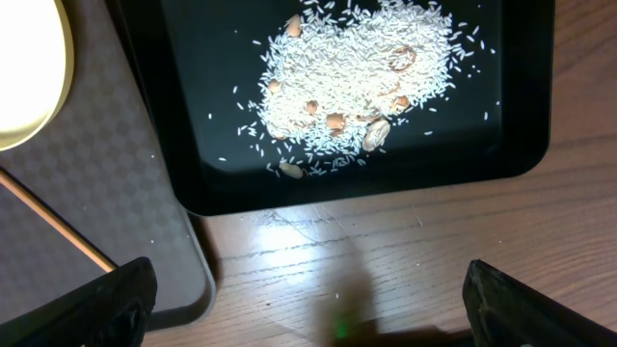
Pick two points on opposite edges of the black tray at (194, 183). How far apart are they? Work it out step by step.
Actual span: about 27.7 cm
Opposite edges: (147, 107), (550, 107)
Apparent span = 550 - 147 = 403 px
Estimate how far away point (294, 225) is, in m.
0.285
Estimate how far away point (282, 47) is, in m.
0.240
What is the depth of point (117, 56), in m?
0.251
